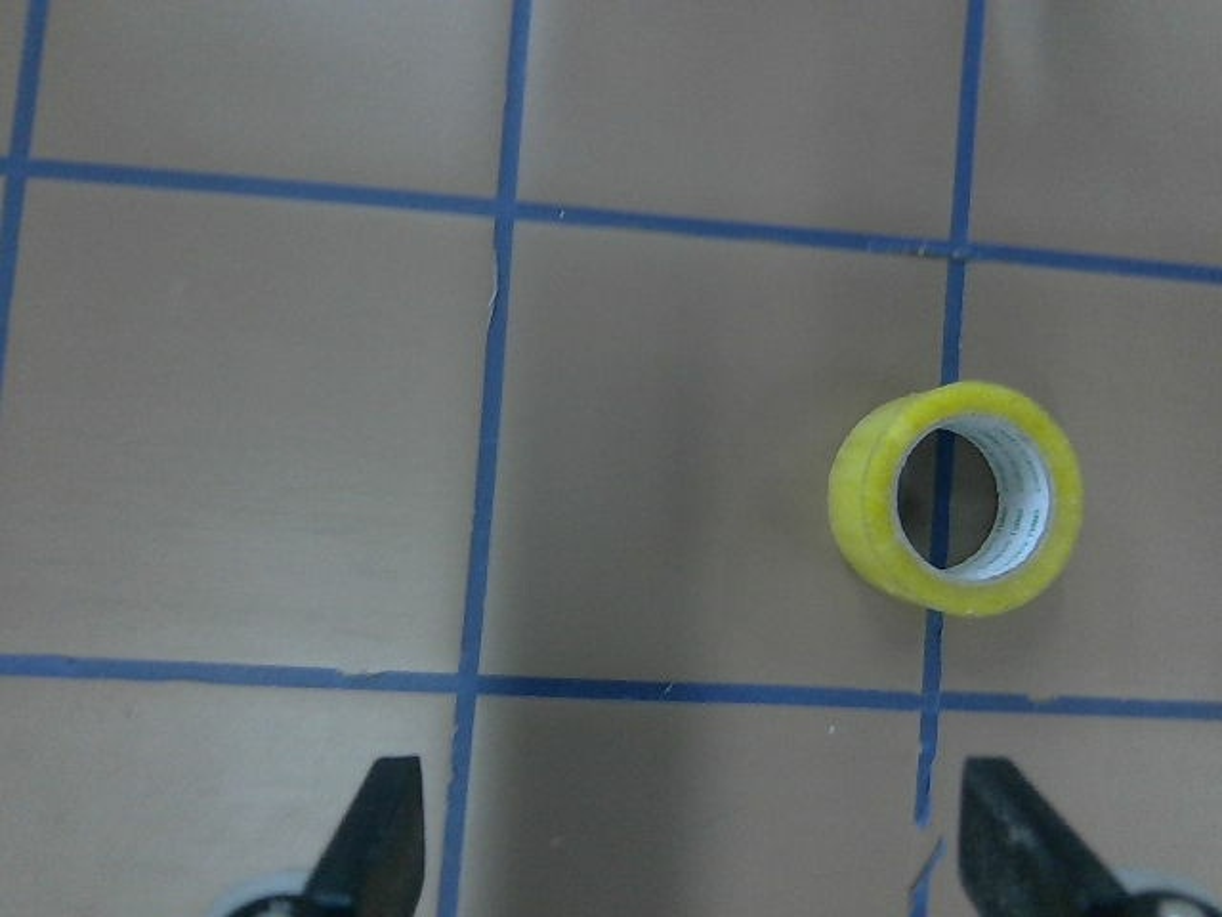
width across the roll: 4.2 inches
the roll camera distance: 14.7 inches
